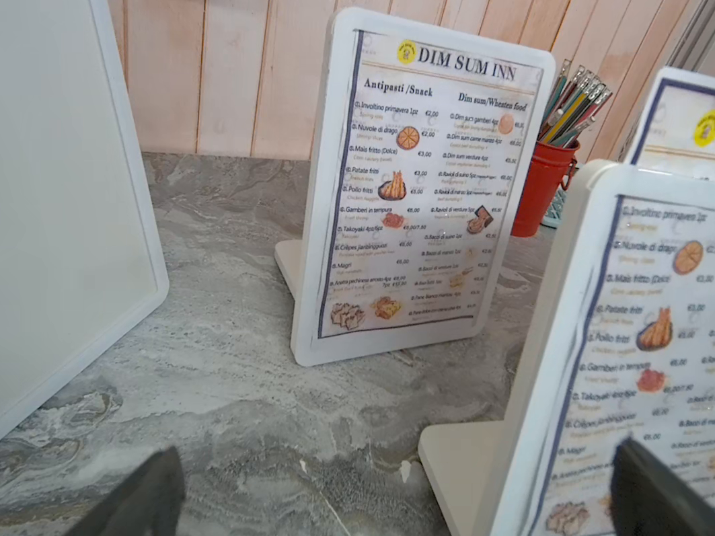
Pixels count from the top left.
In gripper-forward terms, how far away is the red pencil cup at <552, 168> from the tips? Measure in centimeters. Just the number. 39.5
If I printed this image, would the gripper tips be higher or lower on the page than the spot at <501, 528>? Higher.
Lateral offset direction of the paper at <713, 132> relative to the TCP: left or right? right
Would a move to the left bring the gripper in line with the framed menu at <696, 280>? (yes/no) No.
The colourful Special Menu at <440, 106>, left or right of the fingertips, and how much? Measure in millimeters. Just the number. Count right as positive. 27
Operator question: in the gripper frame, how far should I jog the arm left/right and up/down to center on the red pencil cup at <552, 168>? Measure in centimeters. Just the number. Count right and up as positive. [17.1, -9.9]
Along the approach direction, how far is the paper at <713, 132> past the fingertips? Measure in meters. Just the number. 0.099
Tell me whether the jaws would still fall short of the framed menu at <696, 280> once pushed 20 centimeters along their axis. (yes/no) No.
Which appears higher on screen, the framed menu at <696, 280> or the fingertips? The framed menu at <696, 280>.
